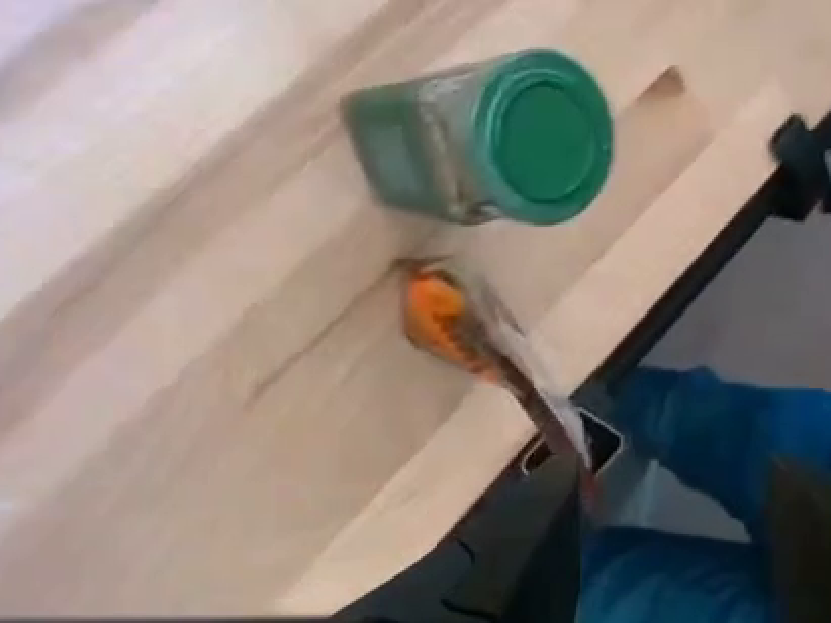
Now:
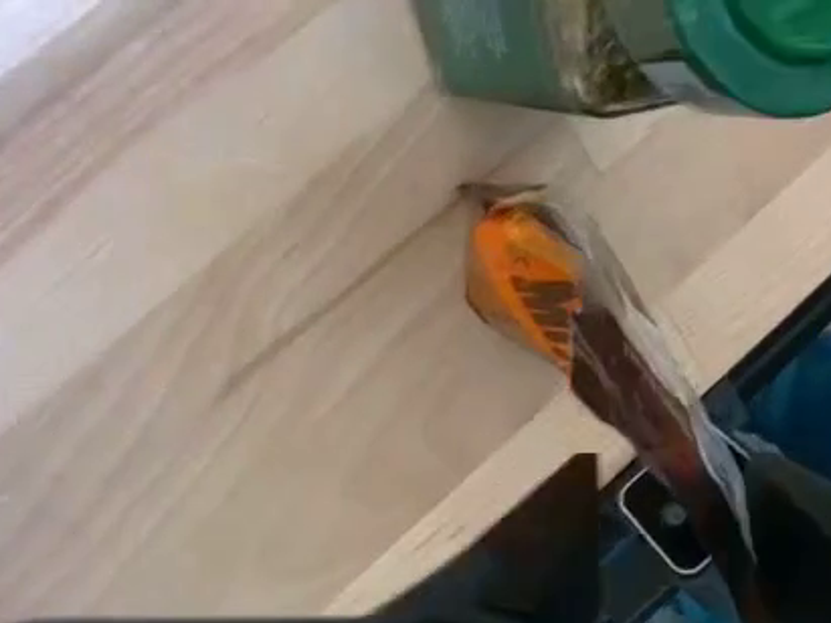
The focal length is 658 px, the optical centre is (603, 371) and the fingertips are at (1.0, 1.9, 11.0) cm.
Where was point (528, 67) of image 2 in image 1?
[430, 199]
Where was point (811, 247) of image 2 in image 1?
[641, 283]
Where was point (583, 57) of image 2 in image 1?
[457, 199]
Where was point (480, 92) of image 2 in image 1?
[402, 204]
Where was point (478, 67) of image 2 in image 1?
[402, 193]
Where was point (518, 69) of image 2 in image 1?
[424, 199]
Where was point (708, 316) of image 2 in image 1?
[572, 335]
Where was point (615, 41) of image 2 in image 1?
[469, 191]
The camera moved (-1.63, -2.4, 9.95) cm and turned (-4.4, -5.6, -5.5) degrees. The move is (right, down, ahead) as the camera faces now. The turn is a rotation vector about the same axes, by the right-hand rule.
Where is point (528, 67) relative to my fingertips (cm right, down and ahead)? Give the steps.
Match in image 1: (430, 199)
Lens distortion: small
With the camera's turn undone = (430, 199) rotated by (4.4, 5.6, 5.5) degrees = (514, 135)
Parallax in y = 135 - 67 = 68 px
Pixels from centre = 135 - 371 = -236 px
Depth = (focal length * move down - pixels from centre * move ahead) / parallax = (658 * (-2.4) - (-236) * 9.95) / 68 = (-1579.2 - (-2348.2)) / 68 = 769 / 68 = 11.3 cm
Right of the camera = (x - centre x) * depth / focal length = (528 - 603) * 11.3 / 658 = -1.3 cm
Down from the camera = (y - centre y) * depth / focal length = (67 - 371) * 11.3 / 658 = -5.2 cm
Offset = (right, down, depth) - fingertips = (-1.3, -5.2, 11.3) - (1.0, 1.9, 11.0) = (-2.3, -7.1, 0.3) cm
Is that point where the fingertips would close? no
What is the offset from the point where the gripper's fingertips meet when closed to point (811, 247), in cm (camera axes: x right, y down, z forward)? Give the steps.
Match in image 1: (641, 283)
Lens distortion: small
With the camera's turn undone = (641, 283) rotated by (4.4, 5.6, 5.5) degrees = (718, 237)
Parallax in x = 718 - 811 = -93 px
Pixels from centre = 718 - 603 = 115 px
Depth = (focal length * move right - pixels from centre * move ahead) / parallax = (658 * (-1.63) - 115 * 9.95) / (-93) = (-1072.54 - 1144.25) / (-93) = -2216.79 / (-93) = 23.8 cm
Right of the camera = (x - centre x) * depth / focal length = (811 - 603) * 23.8 / 658 = 7.5 cm
Down from the camera = (y - centre y) * depth / focal length = (247 - 371) * 23.8 / 658 = -4.5 cm
Offset = (right, down, depth) - fingertips = (7.5, -4.5, 23.8) - (1.0, 1.9, 11.0) = (6.5, -6.4, 12.8) cm
Is that point where the fingertips would close? no
